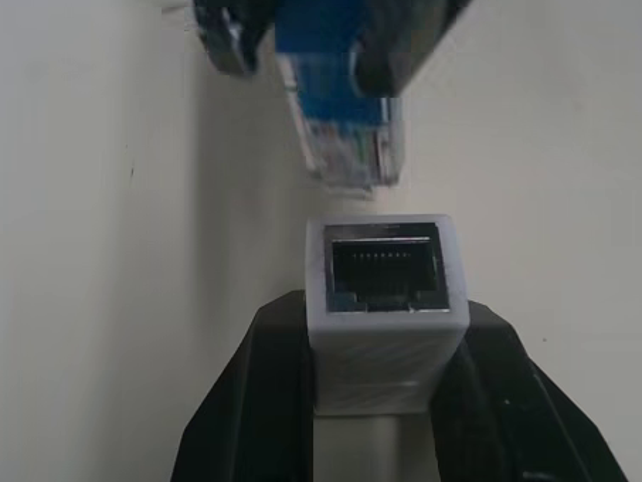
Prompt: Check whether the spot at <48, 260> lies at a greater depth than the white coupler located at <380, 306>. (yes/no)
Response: Yes

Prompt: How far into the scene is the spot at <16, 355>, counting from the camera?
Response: 9.8 cm

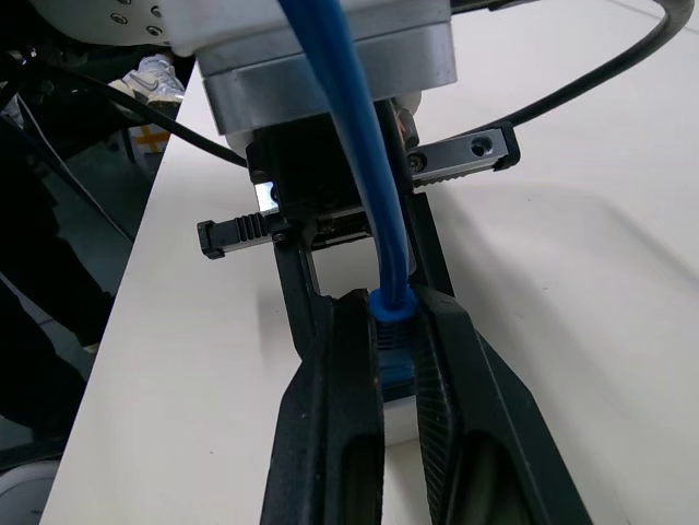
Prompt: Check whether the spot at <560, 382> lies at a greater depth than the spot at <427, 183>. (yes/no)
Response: Yes

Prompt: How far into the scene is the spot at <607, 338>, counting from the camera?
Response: 16.8 cm

